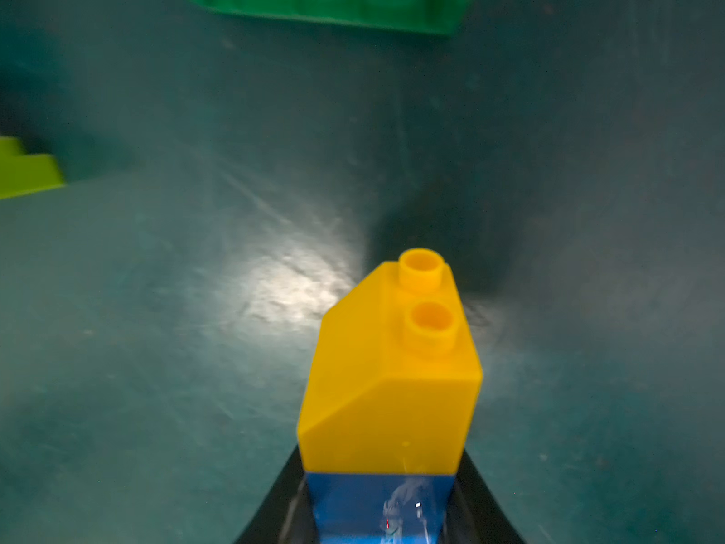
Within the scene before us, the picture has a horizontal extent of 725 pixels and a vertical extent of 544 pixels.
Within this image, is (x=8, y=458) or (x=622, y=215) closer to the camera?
(x=622, y=215)

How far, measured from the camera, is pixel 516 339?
0.358 feet

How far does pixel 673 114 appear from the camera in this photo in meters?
0.077

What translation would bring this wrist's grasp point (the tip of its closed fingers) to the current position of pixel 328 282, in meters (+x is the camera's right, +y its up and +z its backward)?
(-0.015, 0.046, -0.014)

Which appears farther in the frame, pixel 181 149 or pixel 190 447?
pixel 190 447

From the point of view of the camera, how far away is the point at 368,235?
0.330ft

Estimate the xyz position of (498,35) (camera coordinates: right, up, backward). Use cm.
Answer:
(3.4, 5.6, -7.6)

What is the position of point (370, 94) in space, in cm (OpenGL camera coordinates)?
(0.2, 4.6, -8.5)

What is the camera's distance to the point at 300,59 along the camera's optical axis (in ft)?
0.273

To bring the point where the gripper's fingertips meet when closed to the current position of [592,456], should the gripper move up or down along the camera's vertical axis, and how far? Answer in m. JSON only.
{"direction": "down", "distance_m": 0.023}

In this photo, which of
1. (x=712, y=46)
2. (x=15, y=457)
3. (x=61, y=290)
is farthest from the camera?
(x=15, y=457)

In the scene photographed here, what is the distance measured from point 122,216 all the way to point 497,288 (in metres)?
0.133

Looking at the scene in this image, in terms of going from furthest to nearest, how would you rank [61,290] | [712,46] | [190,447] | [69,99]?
[190,447] > [61,290] > [69,99] > [712,46]

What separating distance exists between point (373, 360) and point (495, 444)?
10.3 centimetres

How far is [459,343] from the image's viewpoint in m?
0.062

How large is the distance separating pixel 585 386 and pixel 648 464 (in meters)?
0.050

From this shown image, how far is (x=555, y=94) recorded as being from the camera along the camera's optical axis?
79 millimetres

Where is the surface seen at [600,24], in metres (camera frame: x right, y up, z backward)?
(0.058, 0.056, -0.072)

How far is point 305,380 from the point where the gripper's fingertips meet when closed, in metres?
0.043

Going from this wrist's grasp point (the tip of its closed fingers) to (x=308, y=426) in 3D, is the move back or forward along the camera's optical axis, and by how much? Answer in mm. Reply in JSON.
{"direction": "back", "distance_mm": 31}

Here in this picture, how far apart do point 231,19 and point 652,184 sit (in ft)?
0.407

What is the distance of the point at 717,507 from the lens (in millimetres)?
129

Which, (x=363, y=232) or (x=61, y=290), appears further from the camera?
(x=61, y=290)

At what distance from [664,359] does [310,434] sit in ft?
0.407

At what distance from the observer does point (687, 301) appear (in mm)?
96

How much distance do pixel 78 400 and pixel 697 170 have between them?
0.836 feet

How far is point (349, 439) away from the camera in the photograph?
0.064m
